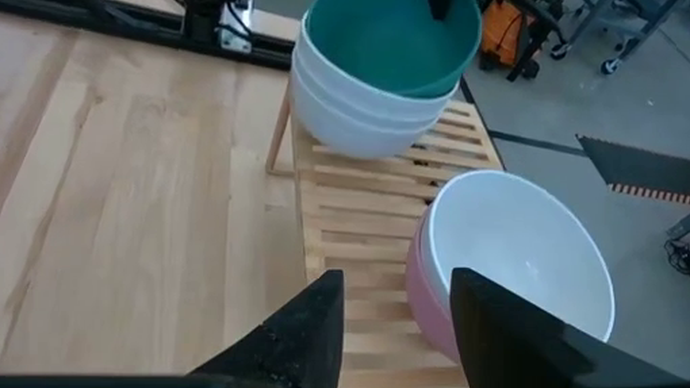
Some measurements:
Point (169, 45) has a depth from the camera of 0.728 metres.
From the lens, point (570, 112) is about 2.983 metres away.
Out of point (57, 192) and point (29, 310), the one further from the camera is point (57, 192).
